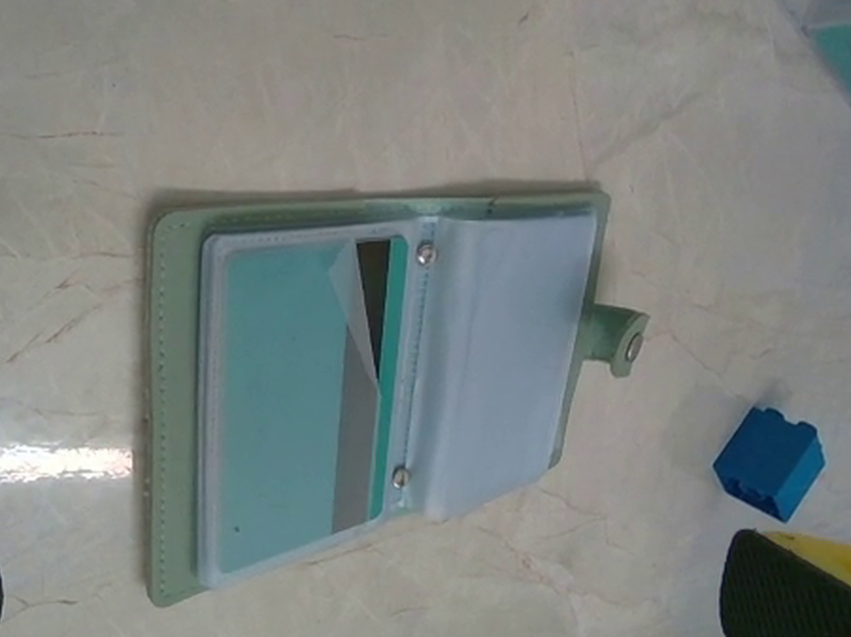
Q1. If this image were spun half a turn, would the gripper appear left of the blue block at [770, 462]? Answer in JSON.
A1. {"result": "no"}

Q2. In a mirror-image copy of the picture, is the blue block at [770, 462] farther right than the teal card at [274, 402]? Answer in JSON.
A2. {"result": "no"}

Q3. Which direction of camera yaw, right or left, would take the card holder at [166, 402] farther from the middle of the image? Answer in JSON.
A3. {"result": "right"}

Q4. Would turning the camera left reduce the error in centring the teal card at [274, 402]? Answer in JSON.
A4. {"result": "yes"}

